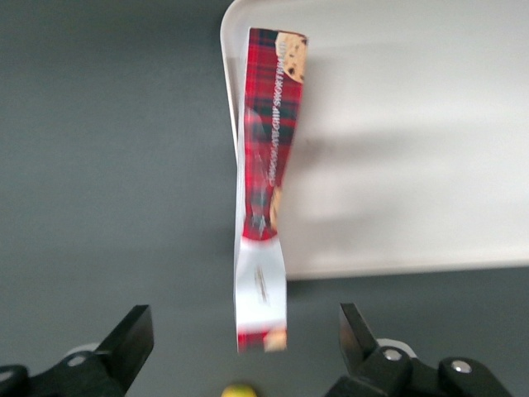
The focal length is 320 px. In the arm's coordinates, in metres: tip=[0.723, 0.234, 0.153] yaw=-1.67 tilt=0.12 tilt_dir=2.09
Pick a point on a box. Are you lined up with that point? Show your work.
Box: at (264, 183)
Spot straight below the gripper: (259, 251)
Gap right in the picture ≈ 0.004 m
Gap up in the picture ≈ 0.050 m
Picture right, in the arm's axes = (cos(yaw), sin(yaw)) = (cos(-1.67), sin(-1.67)) = (-0.099, -0.995)
Picture up, in the arm's axes = (-sin(yaw), cos(yaw)) = (0.995, -0.099)
Move = gap right × picture right + gap up × picture up = 0.004 × (-0.099, -0.995) + 0.050 × (0.995, -0.099) = (0.049, -0.009) m
New position = tip + move = (0.723, 0.234) + (0.049, -0.009) = (0.772, 0.225) m
Distance to move = √(0.049² + (-0.009)²) = 0.050 m
Lined up (within 0.02 m)? 0.050 ≥ 0.02, so no
